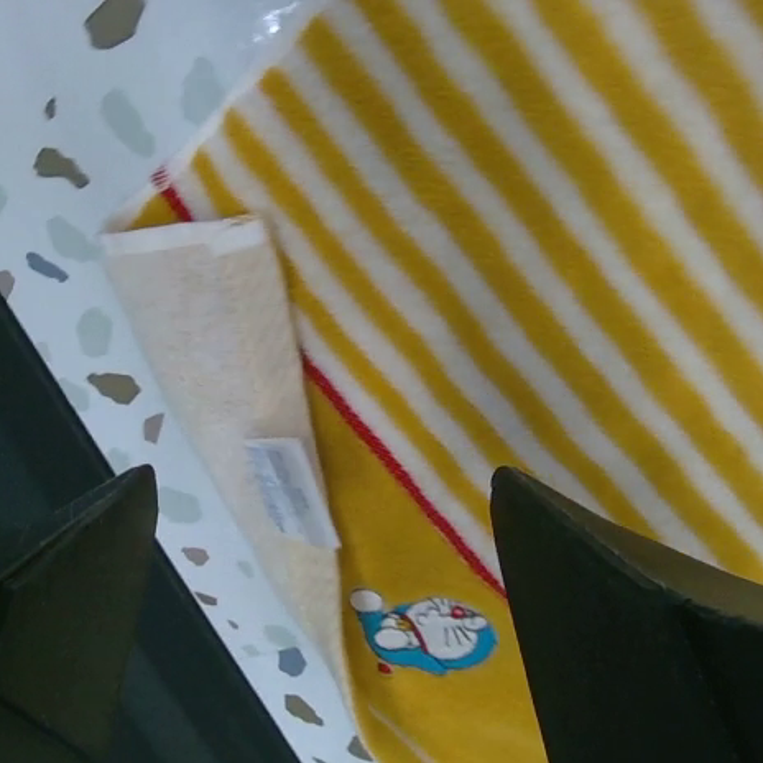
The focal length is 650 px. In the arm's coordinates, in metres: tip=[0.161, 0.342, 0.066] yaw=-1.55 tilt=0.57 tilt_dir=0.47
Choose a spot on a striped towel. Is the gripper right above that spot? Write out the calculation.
Striped towel: pixel (554, 217)
Going straight down, the gripper lands at: (374, 396)
Gap right in the image ≈ 0.047 m
Gap up in the image ≈ 0.055 m
Image right, in the arm's axes = (cos(yaw), sin(yaw)) = (cos(-1.55), sin(-1.55)) = (0.021, -1.000)
Image up, in the arm's axes = (-sin(yaw), cos(yaw)) = (1.000, 0.021)
Move = gap right × image right + gap up × image up = 0.047 × (0.021, -1.000) + 0.055 × (1.000, 0.021) = (0.056, -0.046) m
Target = tip + move = (0.161, 0.342) + (0.056, -0.046) = (0.217, 0.296) m
Length of the move = √(0.056² + (-0.046)²) = 0.072 m
Lined up (within 0.02 m)? 0.072 ≥ 0.02, so no
